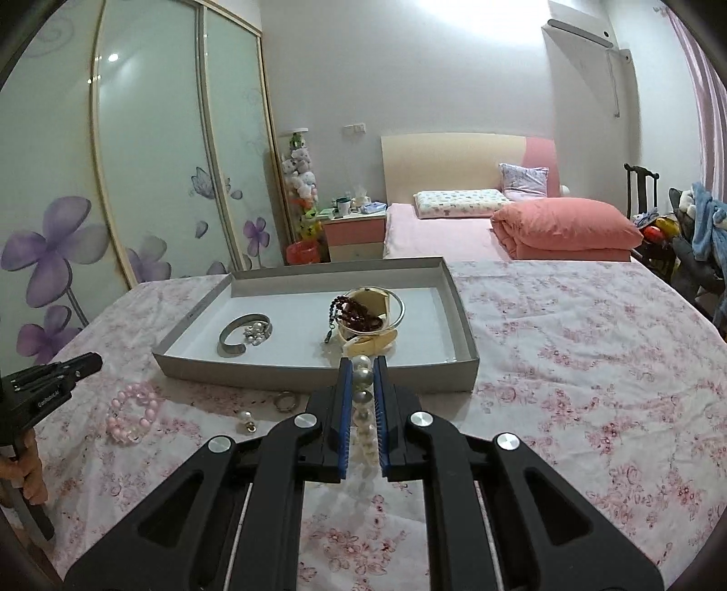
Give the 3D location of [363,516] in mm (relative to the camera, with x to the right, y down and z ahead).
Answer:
(0, 133, 131)

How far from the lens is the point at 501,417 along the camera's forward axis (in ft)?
0.588

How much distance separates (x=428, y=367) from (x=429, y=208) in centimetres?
166.1

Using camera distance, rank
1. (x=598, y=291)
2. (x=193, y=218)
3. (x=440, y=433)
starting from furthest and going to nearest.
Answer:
1. (x=193, y=218)
2. (x=598, y=291)
3. (x=440, y=433)

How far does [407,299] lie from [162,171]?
1311 mm

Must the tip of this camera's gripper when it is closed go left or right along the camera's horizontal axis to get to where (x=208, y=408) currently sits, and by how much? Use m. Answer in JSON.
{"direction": "left", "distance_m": 0.145}

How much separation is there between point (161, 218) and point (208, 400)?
1183 millimetres

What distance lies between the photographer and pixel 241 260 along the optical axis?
64.26 inches

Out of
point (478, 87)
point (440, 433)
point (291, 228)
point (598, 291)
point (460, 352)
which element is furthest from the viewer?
point (291, 228)

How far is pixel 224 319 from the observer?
35.5 centimetres

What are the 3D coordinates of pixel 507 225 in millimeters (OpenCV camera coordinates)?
(706, -340, 1214)

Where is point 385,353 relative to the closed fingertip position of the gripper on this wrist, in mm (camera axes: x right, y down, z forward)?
(21, 18, 133)

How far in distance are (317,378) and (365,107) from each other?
7.299 feet

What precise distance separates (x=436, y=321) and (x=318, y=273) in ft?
0.606

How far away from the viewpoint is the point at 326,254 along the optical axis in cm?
218.9

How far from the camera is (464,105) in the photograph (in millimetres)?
1711

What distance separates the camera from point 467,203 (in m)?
1.651

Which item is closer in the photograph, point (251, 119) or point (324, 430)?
point (324, 430)

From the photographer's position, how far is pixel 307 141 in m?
2.007

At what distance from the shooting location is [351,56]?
1617mm

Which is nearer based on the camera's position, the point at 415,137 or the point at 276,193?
the point at 415,137

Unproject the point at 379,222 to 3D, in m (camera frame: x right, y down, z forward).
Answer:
(0.114, -0.509, 1.905)

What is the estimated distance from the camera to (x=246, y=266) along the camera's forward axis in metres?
1.712

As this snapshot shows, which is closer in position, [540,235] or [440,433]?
[440,433]

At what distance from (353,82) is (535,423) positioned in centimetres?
236.9

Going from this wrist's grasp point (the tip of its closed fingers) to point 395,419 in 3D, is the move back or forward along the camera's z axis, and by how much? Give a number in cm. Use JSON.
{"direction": "back", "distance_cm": 5.5}

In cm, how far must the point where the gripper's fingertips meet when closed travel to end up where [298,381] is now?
11.0
